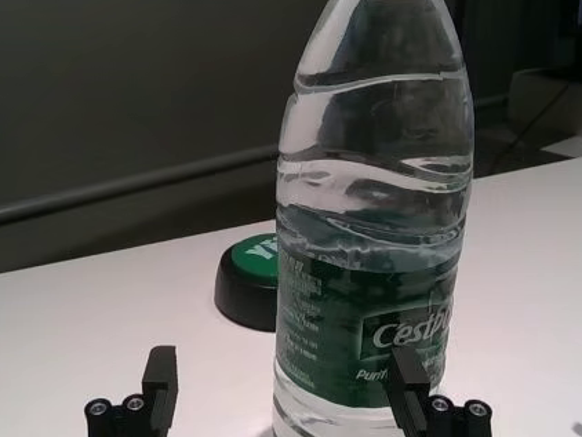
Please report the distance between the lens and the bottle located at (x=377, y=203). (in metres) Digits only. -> 0.170
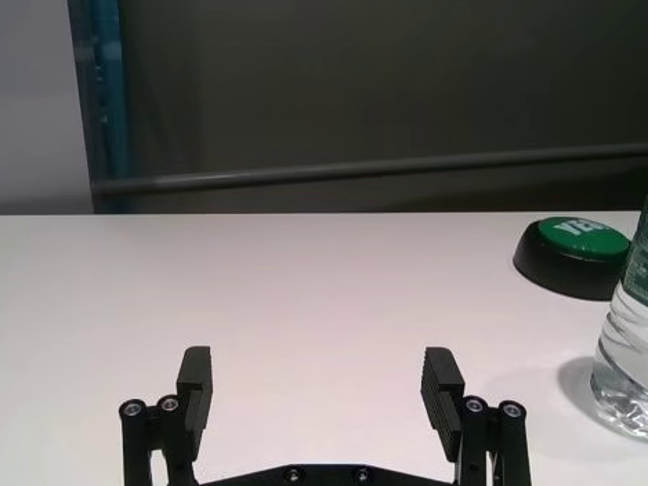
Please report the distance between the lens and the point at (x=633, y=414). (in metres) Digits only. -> 0.286
